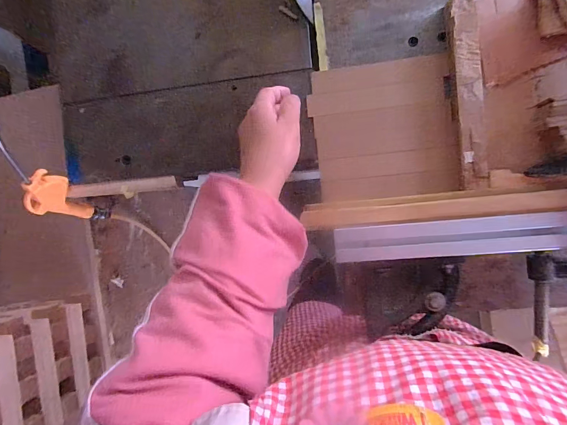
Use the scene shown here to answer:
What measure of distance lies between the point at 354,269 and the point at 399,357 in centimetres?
19.7

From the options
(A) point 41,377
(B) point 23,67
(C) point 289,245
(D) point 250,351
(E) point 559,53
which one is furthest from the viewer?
(B) point 23,67

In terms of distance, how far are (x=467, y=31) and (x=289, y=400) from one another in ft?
1.346

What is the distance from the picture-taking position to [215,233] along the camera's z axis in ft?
0.940

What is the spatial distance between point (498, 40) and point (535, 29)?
0.132ft

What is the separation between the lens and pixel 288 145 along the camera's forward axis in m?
0.332

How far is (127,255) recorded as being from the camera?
690 mm

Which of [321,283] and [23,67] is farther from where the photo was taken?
[23,67]

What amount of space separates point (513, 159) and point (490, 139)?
3.3 centimetres

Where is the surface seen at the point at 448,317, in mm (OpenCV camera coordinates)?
(274, 174, 559)

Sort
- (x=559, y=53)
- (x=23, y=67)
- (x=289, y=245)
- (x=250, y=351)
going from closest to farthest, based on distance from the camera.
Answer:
(x=250, y=351) → (x=289, y=245) → (x=559, y=53) → (x=23, y=67)

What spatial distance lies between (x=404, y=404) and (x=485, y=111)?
0.331m

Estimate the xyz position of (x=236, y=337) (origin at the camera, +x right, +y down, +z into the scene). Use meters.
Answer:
(-0.037, 0.099, 0.265)

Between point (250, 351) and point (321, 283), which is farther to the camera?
point (321, 283)

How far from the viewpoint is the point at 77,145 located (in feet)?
1.546

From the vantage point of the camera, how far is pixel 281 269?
1.004ft

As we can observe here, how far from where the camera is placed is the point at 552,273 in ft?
1.197

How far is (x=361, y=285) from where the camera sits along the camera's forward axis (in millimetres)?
422

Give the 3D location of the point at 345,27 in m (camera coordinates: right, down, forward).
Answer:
(0.077, -0.230, 0.420)

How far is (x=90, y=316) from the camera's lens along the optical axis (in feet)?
1.893

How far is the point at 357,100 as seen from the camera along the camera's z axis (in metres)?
0.422

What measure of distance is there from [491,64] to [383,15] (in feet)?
0.455
